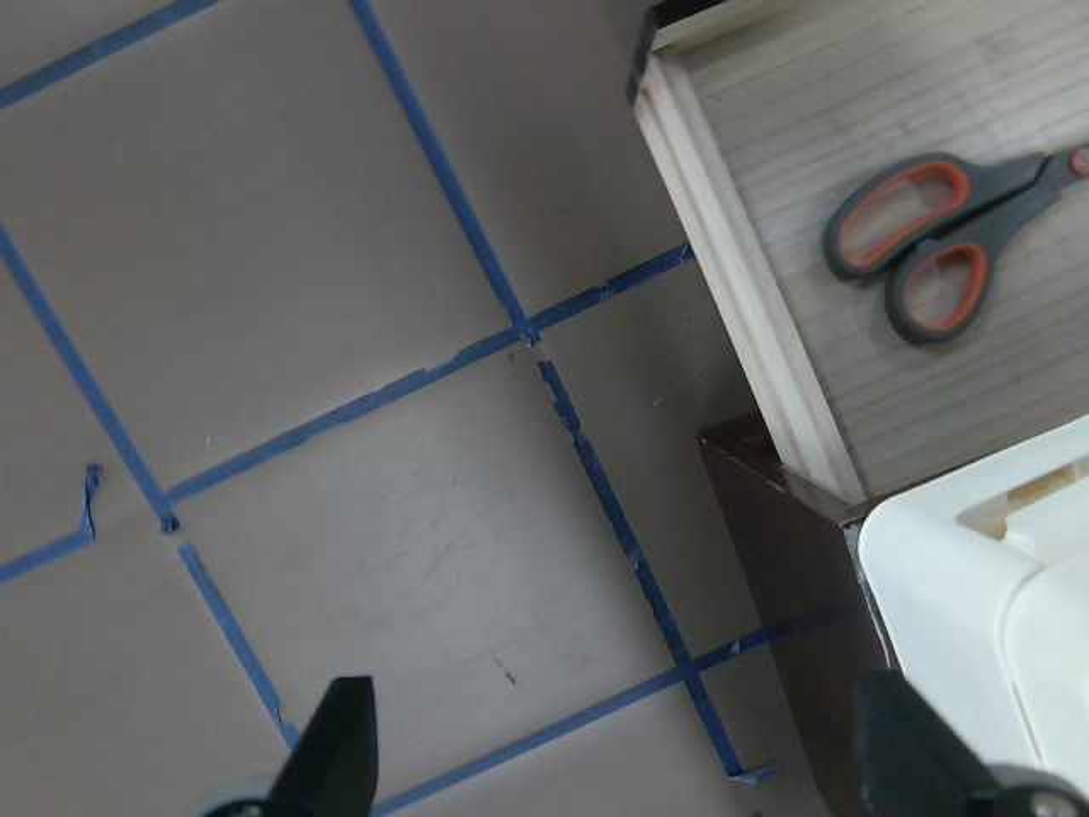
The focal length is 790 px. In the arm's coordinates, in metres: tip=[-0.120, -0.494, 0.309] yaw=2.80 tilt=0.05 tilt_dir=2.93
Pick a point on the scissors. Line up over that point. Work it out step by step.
Scissors: at (931, 222)
Spot straight below the gripper: (547, 452)
Gap right in the image ~ 0.165 m
Gap up in the image ~ 0.115 m
Image right, in the arm's axes = (cos(yaw), sin(yaw)) = (cos(2.80), sin(2.80)) = (-0.942, 0.335)
Image up, in the arm's axes = (-sin(yaw), cos(yaw)) = (-0.335, -0.942)
Move = gap right * image right + gap up * image up = 0.165 * (-0.942, 0.335) + 0.115 * (-0.335, -0.942) = (-0.194, -0.053) m
Target = tip + move = (-0.120, -0.494) + (-0.194, -0.053) = (-0.314, -0.547) m
Distance to move = sqrt((-0.194)**2 + (-0.053)**2) = 0.201 m
Lined up before moving (within 0.02 m)? 0.201 >= 0.02, so no
